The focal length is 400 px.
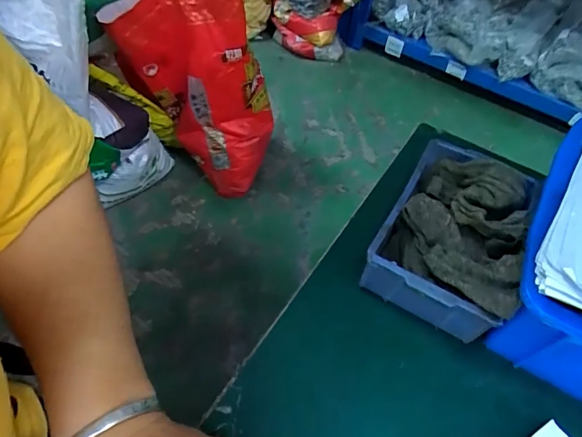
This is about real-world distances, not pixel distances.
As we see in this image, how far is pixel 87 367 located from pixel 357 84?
62.25 inches

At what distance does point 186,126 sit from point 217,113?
0.446 ft

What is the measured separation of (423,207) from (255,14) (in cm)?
179.0

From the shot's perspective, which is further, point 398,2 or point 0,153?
point 398,2

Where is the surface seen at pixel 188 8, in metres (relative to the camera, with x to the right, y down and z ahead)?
(-0.238, -0.487, 0.919)

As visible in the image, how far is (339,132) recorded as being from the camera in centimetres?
148.9

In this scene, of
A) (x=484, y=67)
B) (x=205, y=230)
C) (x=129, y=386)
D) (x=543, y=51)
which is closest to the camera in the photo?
(x=129, y=386)

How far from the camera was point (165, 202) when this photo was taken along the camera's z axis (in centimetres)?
131.1

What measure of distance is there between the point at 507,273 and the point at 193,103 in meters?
1.023

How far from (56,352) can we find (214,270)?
93.4 cm

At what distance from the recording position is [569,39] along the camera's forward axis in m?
1.382

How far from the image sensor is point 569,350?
23.8cm

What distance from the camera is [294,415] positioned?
0.856ft

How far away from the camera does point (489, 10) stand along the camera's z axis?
4.600ft

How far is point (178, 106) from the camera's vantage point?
1196 millimetres

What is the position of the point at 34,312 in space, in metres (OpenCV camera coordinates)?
(-0.147, 0.054, 0.227)

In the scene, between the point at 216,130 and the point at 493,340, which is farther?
the point at 216,130

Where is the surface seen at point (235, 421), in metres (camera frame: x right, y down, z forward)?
(-0.035, 0.129, 0.252)

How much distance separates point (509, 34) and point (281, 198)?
101.8 cm

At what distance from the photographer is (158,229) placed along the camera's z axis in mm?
1221

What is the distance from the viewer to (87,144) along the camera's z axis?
259 mm

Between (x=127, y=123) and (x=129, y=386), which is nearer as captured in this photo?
(x=129, y=386)

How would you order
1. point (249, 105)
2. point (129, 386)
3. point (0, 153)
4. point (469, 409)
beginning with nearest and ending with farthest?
point (0, 153)
point (129, 386)
point (469, 409)
point (249, 105)
